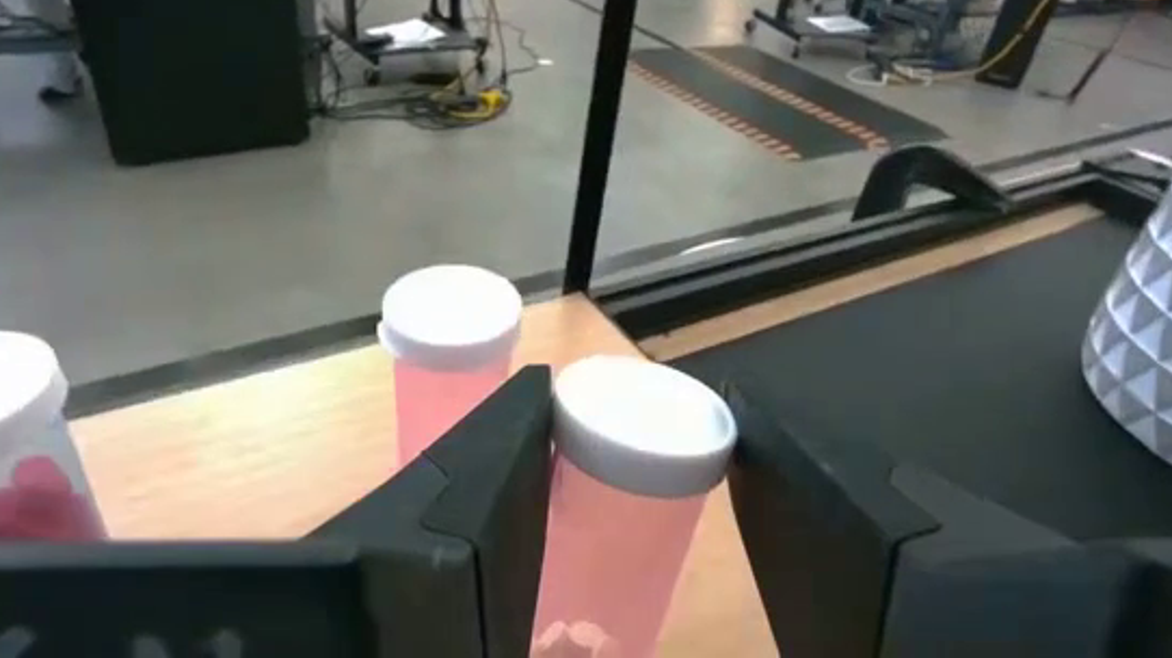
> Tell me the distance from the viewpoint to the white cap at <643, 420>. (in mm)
The camera is 93 mm from the white cap at <643, 420>.
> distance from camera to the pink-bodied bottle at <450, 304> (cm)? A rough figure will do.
13 cm, roughly.
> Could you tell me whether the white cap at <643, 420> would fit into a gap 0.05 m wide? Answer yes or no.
yes
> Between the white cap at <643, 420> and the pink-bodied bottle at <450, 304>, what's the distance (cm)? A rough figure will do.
Around 5 cm.
